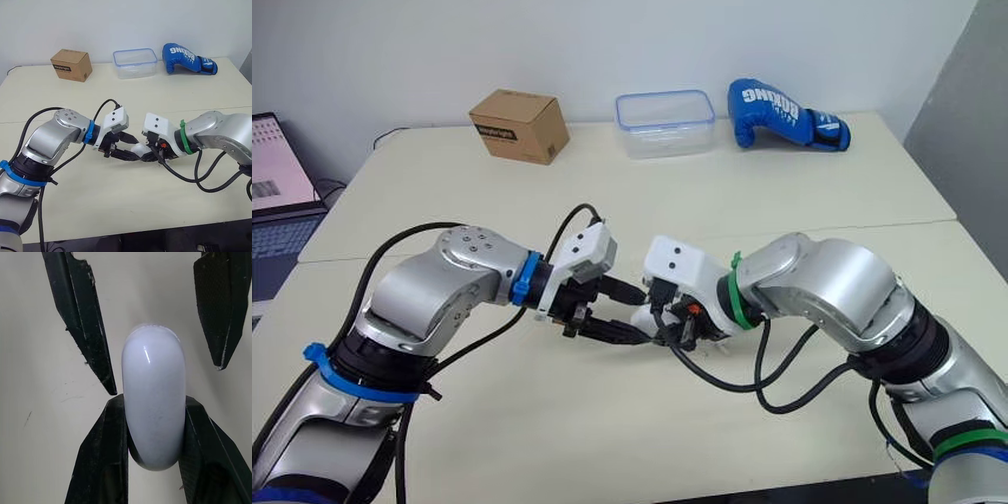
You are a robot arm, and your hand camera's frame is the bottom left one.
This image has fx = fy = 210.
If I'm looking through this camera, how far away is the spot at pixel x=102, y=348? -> Approximately 7.9cm.
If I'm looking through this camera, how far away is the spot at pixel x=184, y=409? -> Approximately 6.8cm.
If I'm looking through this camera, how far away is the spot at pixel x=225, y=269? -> Approximately 7.7cm.
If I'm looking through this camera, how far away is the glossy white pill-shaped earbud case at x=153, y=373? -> Approximately 6.1cm.
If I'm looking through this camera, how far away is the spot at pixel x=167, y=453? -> Approximately 6.6cm.
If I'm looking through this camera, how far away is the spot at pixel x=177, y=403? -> Approximately 6.4cm.
